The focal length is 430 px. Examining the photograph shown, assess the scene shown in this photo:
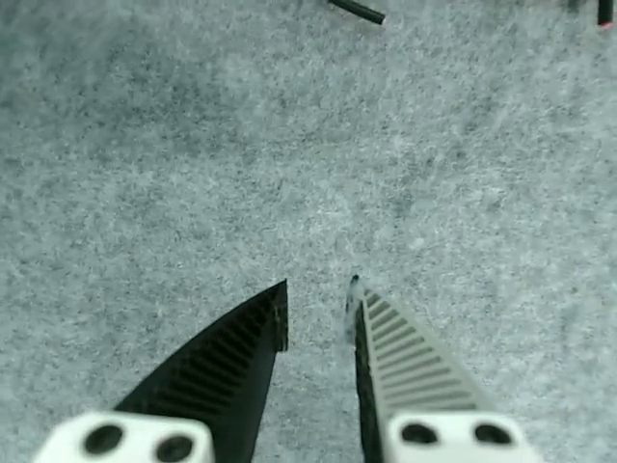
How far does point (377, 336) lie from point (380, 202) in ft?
0.26

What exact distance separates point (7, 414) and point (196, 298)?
5.10 inches

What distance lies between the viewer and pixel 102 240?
0.19 metres

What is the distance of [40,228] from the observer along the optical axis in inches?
7.32

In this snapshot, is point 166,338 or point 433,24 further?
point 166,338

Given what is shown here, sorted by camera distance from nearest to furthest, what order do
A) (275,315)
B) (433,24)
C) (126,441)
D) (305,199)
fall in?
1. (126,441)
2. (275,315)
3. (433,24)
4. (305,199)

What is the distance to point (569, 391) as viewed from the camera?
0.663ft

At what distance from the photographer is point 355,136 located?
165mm

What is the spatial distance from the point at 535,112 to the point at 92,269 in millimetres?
190

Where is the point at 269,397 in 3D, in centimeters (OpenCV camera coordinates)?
(-1.9, 8.1, 21.3)

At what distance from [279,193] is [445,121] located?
0.07 m

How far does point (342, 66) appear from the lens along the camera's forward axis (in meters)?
0.16

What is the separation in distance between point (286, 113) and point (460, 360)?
0.436ft

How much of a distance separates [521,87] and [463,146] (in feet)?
0.09

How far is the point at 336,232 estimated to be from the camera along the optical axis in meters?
0.18

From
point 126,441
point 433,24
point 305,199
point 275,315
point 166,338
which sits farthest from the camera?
point 166,338

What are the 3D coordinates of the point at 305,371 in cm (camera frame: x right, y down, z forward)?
(-0.1, 6.6, 20.6)

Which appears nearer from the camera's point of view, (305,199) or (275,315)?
(275,315)

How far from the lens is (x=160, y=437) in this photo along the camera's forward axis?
0.237ft

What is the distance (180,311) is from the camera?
19.8 cm

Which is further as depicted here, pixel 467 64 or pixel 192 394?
pixel 467 64

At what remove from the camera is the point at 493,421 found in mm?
75

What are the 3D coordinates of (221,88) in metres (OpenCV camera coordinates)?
(-0.032, -0.053, 0.161)
